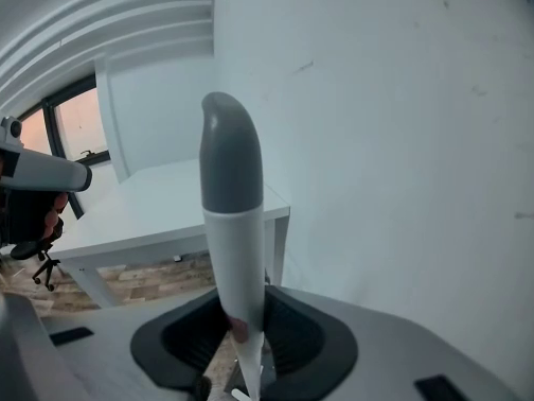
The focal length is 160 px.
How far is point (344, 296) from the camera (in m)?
0.201
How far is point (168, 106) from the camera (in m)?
1.175
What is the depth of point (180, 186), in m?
0.531
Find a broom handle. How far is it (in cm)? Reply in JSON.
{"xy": [230, 216], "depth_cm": 6.2}
